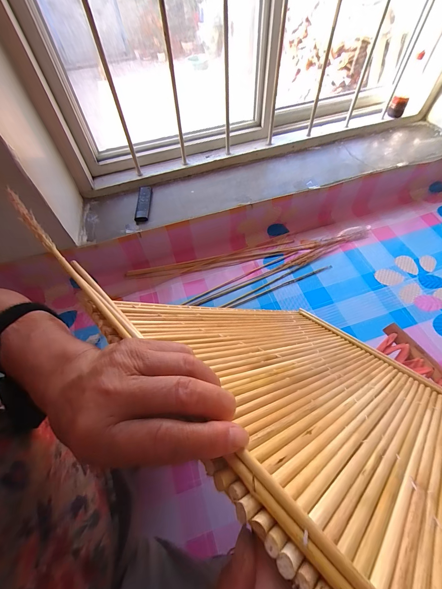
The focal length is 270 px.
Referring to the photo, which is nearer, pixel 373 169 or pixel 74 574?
pixel 74 574

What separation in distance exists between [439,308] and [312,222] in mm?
490

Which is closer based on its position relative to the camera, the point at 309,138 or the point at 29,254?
the point at 29,254

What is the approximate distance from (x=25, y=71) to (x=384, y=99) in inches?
47.42

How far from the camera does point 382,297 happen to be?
0.853 meters

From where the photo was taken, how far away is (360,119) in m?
1.052

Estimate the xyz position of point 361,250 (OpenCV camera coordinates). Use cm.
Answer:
(49.8, -15.8, 95.5)

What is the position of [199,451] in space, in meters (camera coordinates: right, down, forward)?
(-0.011, 0.079, 0.135)

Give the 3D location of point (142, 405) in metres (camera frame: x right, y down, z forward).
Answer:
(-0.041, 0.058, 0.140)

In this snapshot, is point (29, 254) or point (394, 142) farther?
point (394, 142)

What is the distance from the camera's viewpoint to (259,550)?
0.426 ft

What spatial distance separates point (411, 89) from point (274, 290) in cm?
91.1

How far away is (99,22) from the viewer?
2.808 ft

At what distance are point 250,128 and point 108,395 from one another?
1.140m

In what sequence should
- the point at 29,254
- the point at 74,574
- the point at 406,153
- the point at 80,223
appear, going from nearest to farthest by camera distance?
the point at 74,574 → the point at 29,254 → the point at 80,223 → the point at 406,153

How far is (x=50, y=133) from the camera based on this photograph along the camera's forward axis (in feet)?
2.710

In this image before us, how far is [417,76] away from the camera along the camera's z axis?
3.161 ft

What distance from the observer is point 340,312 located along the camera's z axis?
2.730 feet

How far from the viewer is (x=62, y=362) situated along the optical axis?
196 millimetres

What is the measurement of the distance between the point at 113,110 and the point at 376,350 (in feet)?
3.963

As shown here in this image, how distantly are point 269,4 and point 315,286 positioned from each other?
30.15 inches

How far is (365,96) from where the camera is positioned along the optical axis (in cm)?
102.8

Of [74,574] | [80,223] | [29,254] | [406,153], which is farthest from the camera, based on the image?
[406,153]
